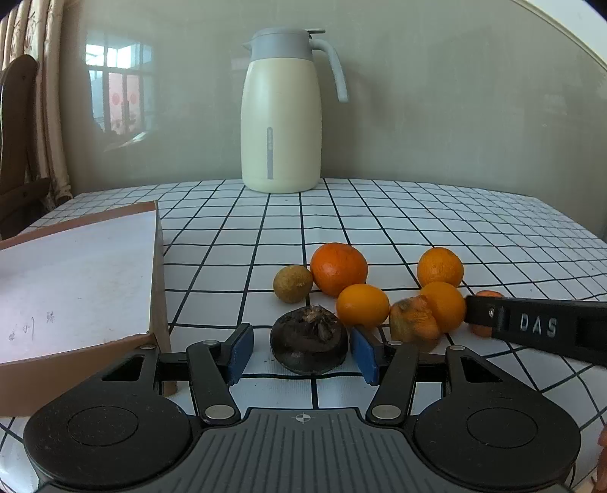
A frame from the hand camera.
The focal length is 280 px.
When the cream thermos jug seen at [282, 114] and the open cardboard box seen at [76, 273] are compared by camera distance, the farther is the cream thermos jug.
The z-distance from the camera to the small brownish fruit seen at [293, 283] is 0.19 m.
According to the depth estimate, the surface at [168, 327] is 0.18 m from the camera.
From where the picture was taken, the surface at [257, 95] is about 0.37 m away.
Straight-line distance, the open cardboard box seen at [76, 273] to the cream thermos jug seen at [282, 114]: 0.34 m.
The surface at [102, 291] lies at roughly 0.20 m from the camera.
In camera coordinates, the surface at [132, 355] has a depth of 0.08 m.
